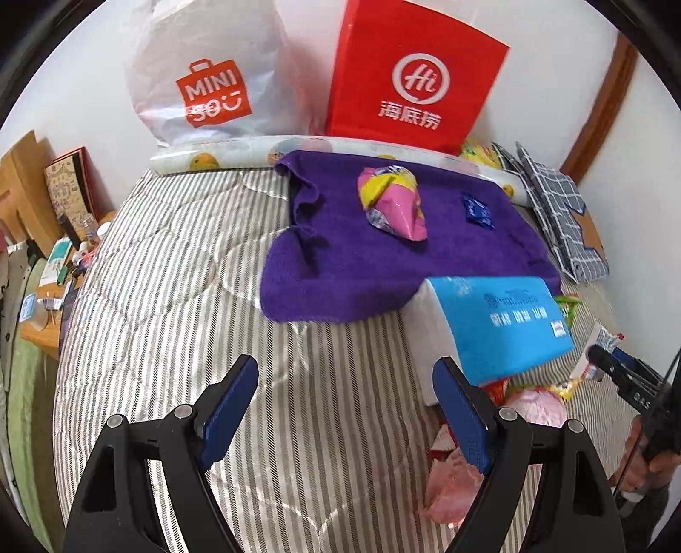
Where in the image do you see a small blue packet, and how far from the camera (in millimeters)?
(476, 210), 326 millimeters

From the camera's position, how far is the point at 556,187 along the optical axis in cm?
43.1

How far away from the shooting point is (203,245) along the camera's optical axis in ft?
0.771

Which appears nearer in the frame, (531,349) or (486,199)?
(531,349)

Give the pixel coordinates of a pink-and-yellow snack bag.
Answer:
(393, 202)

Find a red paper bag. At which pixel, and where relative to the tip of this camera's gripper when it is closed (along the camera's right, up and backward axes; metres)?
[408,76], offset (0.089, 0.334, -0.139)

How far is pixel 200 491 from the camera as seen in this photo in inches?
1.58

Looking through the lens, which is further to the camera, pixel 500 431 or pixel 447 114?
pixel 447 114

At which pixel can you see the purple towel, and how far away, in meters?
[349,263], 0.247 meters

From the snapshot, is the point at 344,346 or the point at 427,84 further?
the point at 427,84

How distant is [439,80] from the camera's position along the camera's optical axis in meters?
0.271

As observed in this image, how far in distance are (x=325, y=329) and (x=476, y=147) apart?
0.474 meters

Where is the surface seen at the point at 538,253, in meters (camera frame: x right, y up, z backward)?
(0.264, 0.050, -0.287)

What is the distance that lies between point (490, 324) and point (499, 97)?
0.543 meters

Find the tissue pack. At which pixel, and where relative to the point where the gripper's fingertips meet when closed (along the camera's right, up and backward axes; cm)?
(506,323), offset (12.1, 0.9, -3.9)

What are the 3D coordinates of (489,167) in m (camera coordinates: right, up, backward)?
(0.255, 0.217, -0.378)

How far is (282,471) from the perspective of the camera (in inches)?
5.58

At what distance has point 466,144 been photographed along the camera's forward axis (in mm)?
411

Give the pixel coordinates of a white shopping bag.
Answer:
(204, 81)

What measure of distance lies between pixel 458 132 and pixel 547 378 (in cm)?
38.2

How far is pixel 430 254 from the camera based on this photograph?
277 millimetres

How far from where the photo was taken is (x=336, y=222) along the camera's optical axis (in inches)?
10.89

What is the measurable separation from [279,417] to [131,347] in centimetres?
14.0
